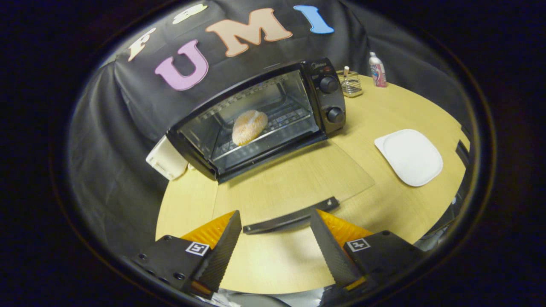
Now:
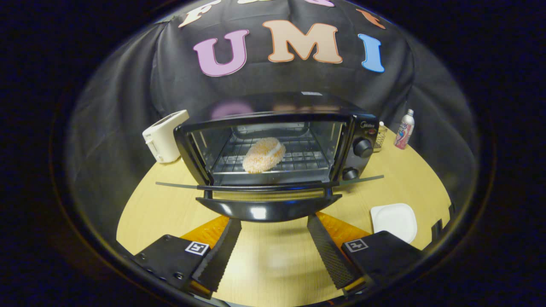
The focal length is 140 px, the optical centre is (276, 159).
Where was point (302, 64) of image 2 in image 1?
[258, 48]
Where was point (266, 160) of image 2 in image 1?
[250, 128]
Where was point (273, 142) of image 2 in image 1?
[251, 113]
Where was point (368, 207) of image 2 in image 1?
[371, 141]
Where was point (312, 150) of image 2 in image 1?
[294, 110]
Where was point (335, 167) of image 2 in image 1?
[315, 112]
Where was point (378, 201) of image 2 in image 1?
[379, 133]
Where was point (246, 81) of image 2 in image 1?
[217, 82]
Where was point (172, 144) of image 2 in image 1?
[176, 158]
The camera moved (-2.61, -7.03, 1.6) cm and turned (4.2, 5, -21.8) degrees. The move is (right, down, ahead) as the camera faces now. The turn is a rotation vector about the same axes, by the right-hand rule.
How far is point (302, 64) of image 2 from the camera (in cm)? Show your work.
Same point in image 1: (258, 48)
Lens distortion: too large to triangulate
Depth by eye ≈ 47.2 cm
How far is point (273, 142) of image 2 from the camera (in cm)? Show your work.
Same point in image 1: (251, 113)
Lens distortion: too large to triangulate
Depth by eye ≈ 25.9 cm
